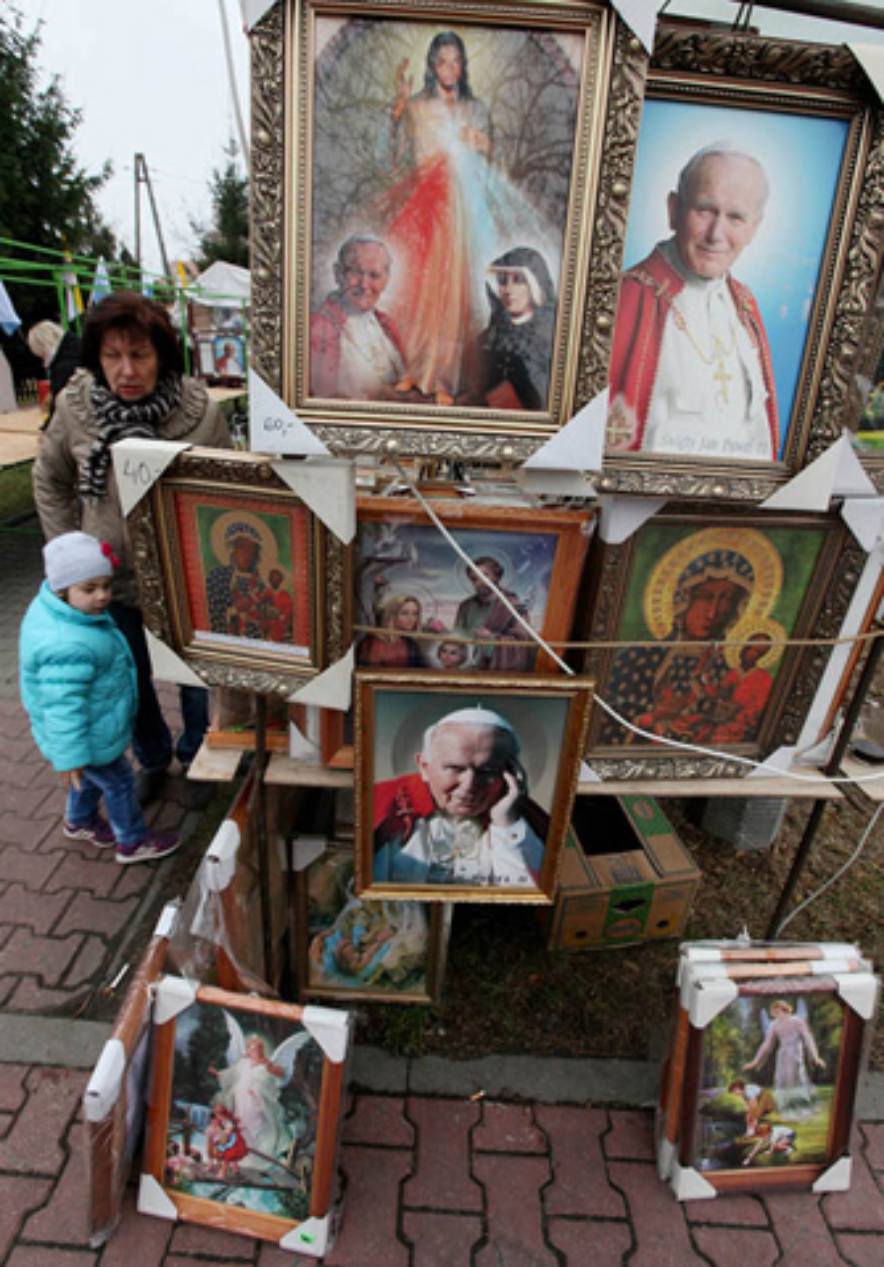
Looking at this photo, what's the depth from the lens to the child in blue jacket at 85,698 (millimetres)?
2131
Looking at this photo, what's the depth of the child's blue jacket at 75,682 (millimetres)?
2086
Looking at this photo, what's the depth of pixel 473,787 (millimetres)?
1585
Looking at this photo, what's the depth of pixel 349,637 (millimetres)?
1500
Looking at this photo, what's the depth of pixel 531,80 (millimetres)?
1155
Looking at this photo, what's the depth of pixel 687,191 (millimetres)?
1297
